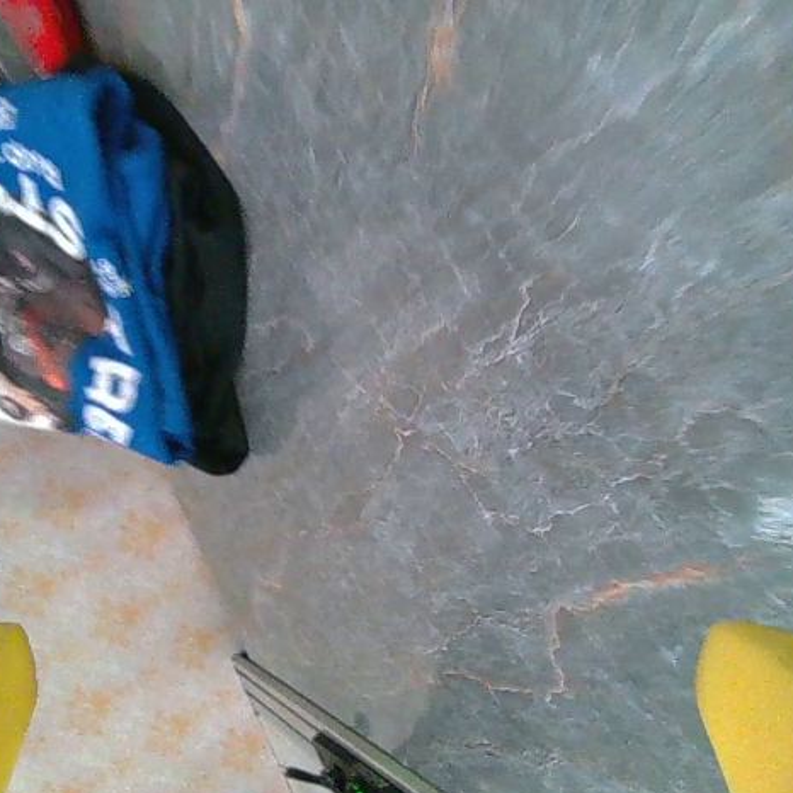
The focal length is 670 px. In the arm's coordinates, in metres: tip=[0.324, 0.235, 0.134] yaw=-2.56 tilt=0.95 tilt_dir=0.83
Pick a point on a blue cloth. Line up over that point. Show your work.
Blue cloth: at (28, 188)
Spot straight below the gripper: (784, 368)
Gap right in the picture ≈ -0.315 m
Gap up in the picture ≈ -0.029 m (measured parallel to the ground, though from here the point appears above the landing spot)
Picture right, in the arm's axes = (cos(yaw), sin(yaw)) = (cos(-2.56), sin(-2.56)) = (-0.836, -0.549)
Picture up, in the arm's axes = (-sin(yaw), cos(yaw)) = (0.549, -0.836)
Move = gap right × picture right + gap up × picture up = -0.315 × (-0.836, -0.549) + (-0.029) × (0.549, -0.836) = (0.247, 0.197) m
Target = tip + move = (0.324, 0.235) + (0.247, 0.197) = (0.571, 0.432) m
Distance to move = √(0.247² + 0.197²) = 0.316 m
Lined up already (within 0.02 m)? 0.316 ≥ 0.02, so no
